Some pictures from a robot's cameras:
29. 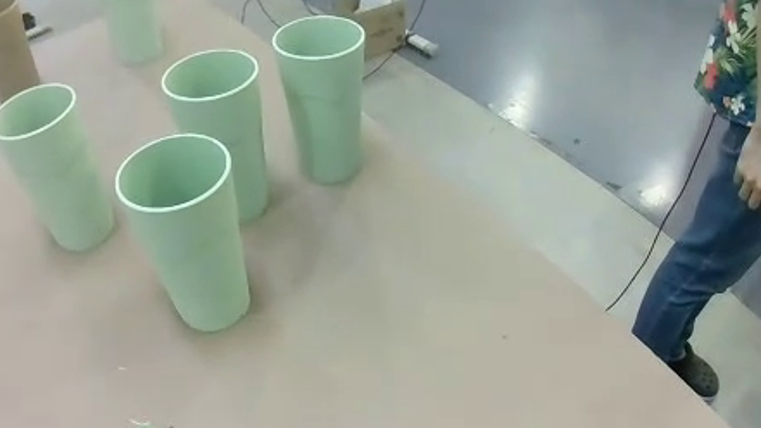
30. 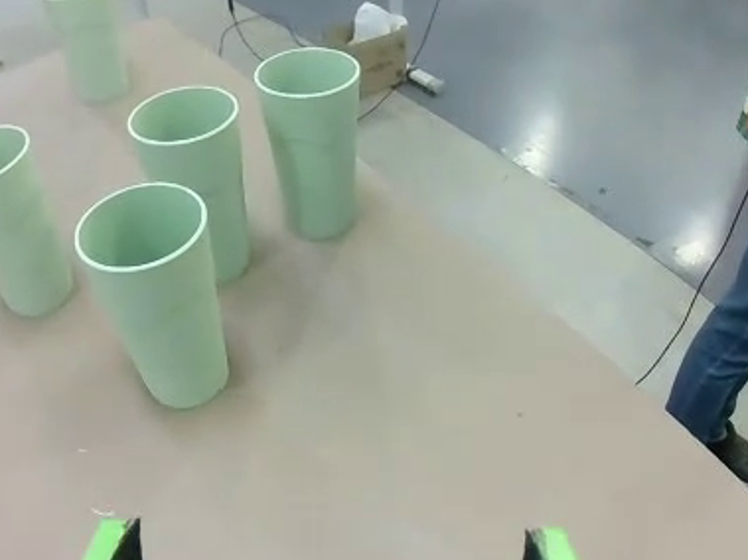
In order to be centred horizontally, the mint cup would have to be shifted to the right.
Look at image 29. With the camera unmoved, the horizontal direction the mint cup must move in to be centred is right.
